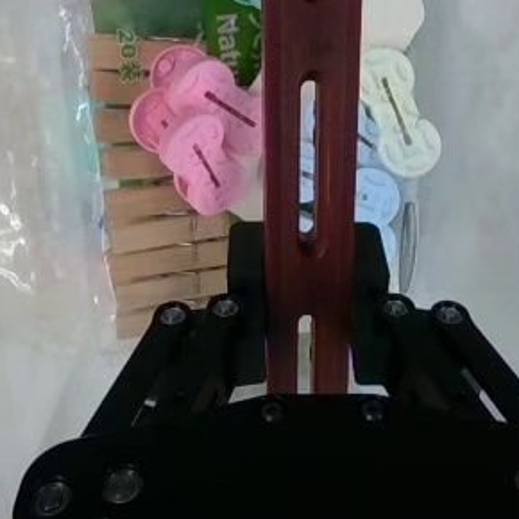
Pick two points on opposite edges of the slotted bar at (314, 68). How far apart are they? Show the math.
Physical size ≈ 1.9 cm
Opposite edges: (265, 68), (358, 68)
Size in pixels = 358 − 265 = 93 px
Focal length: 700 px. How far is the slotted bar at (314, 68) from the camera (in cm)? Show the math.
Depth = focal length × physical size / size in pixels = 700 × 1.9 / 93 = 14.3 cm
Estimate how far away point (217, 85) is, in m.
0.264
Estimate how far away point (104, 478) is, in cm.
11.1
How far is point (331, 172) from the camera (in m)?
0.153
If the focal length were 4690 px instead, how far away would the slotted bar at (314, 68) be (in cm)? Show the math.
Depth = focal length × physical size / size in pixels = 4690 × 1.9 / 93 = 95.8 cm
